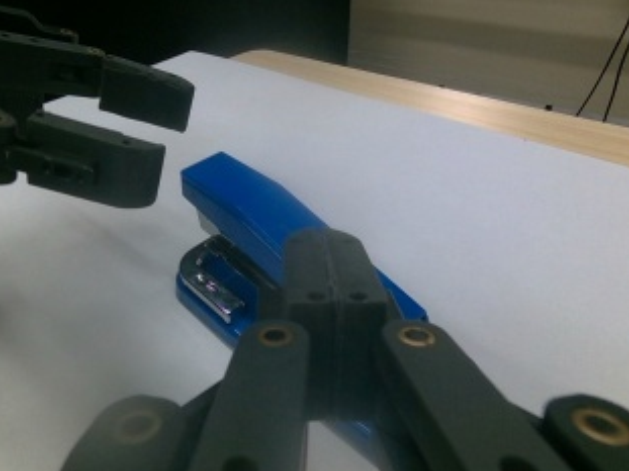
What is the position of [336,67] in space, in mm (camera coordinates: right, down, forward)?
(24, -187, 494)

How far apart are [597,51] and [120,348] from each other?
4.410 ft

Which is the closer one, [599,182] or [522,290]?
[522,290]

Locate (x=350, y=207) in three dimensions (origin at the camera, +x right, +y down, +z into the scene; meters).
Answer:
(0.020, -0.016, 0.252)

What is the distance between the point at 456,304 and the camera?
193 mm

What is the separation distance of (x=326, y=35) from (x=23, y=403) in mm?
1164

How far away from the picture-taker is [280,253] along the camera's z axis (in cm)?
15.2

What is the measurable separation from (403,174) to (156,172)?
0.173 meters

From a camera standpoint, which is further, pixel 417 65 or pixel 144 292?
pixel 417 65

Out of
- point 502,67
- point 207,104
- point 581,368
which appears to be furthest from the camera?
point 502,67

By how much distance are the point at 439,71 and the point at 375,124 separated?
1.232 m

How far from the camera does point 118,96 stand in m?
0.185

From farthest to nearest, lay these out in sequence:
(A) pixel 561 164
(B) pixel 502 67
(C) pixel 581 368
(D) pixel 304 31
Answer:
(B) pixel 502 67 → (D) pixel 304 31 → (A) pixel 561 164 → (C) pixel 581 368

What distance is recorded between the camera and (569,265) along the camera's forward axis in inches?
8.18

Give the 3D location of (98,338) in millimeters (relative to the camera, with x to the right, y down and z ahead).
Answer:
(-95, 46, 186)

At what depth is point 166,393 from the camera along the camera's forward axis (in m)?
0.164

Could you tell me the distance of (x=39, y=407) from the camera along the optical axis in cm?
16.1

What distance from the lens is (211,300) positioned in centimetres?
18.0

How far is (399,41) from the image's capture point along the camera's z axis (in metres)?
1.459

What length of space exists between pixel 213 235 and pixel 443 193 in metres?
0.137

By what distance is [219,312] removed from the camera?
0.585 ft

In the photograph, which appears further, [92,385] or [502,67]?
[502,67]

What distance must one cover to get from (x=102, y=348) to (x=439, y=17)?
1.435 metres
